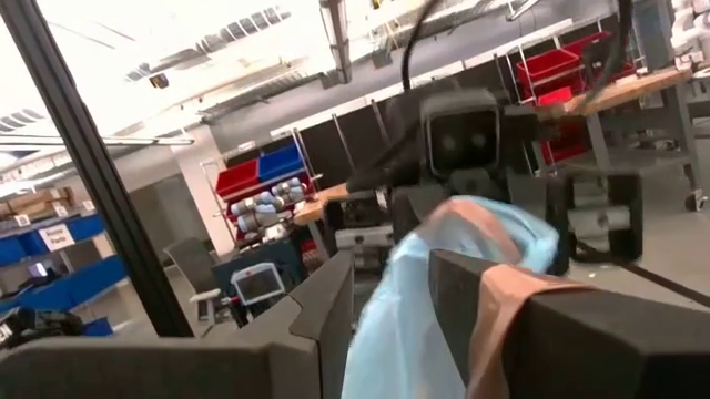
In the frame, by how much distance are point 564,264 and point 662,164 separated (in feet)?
11.528

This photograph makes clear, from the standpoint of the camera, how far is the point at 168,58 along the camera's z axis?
141.90 inches

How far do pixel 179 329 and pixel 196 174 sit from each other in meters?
4.614

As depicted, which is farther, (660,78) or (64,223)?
(64,223)

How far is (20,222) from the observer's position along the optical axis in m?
2.947

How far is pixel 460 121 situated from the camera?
0.725 feet

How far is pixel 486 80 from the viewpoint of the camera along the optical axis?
4.104 m

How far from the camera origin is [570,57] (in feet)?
12.501

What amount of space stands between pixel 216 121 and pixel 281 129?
87.6cm

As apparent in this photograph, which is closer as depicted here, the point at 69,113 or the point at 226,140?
the point at 69,113

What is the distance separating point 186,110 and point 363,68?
7.614 ft

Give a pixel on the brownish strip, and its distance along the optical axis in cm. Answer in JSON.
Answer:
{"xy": [501, 305], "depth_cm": 6.3}

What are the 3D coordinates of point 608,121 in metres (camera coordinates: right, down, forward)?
(2.414, -0.768, 3.400)

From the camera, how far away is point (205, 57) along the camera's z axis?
12.300ft

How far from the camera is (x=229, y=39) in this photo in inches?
143.11

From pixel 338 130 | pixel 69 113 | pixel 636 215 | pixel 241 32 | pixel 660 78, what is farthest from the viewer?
pixel 338 130

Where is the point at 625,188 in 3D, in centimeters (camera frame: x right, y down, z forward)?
(15.3, -0.7, 20.2)

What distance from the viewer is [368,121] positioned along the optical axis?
4.621 m
